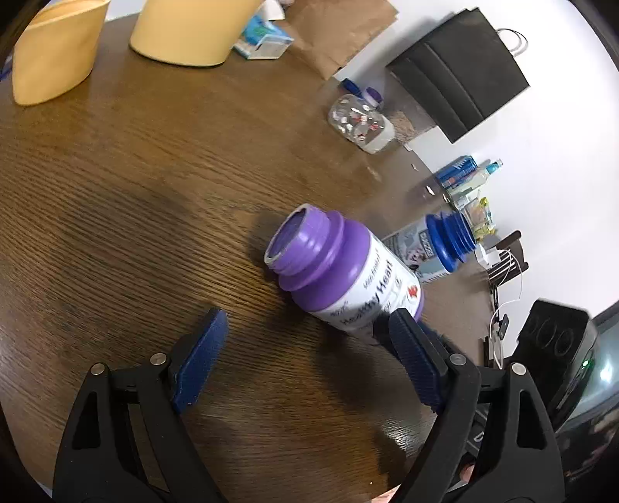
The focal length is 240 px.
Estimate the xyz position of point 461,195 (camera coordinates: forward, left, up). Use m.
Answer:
(0.731, -0.564, 0.189)

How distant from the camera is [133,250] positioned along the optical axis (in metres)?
0.103

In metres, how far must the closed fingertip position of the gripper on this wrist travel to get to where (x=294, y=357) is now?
0.037

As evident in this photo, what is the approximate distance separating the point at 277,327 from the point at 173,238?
8.2cm

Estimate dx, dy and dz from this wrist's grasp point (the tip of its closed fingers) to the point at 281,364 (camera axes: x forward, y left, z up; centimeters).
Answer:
(0.1, 1.5, -3.7)

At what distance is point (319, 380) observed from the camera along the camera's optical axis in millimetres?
142

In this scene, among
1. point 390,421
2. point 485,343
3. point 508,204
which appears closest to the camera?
point 390,421

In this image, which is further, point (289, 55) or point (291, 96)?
point (289, 55)

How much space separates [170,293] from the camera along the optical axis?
10.9 centimetres

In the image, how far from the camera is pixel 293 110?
0.274m

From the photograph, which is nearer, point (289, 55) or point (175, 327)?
point (175, 327)

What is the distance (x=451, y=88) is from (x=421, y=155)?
12.77 inches

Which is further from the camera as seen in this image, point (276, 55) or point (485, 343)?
point (485, 343)

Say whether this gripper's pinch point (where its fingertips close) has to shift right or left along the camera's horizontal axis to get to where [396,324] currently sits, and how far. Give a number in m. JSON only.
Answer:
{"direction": "right", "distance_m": 0.043}

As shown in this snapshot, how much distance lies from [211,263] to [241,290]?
2.5 centimetres

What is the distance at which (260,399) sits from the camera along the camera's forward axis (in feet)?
0.372

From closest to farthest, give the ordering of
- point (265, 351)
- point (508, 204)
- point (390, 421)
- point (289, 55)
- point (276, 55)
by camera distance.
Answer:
point (265, 351)
point (390, 421)
point (276, 55)
point (289, 55)
point (508, 204)

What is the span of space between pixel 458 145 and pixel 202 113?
79.2cm

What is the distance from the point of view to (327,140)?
0.962ft

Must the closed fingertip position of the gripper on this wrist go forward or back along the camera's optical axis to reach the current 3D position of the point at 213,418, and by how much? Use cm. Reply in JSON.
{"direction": "back", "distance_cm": 3.8}

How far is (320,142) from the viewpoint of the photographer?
27.7 centimetres

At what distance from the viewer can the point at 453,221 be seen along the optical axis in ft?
0.607

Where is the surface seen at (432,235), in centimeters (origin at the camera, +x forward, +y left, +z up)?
(19.0, -11.0, 1.0)

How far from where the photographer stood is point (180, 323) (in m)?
0.106

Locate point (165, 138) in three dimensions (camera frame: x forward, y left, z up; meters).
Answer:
(0.141, 0.105, 0.080)

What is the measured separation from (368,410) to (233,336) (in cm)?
12.6

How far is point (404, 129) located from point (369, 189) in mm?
378
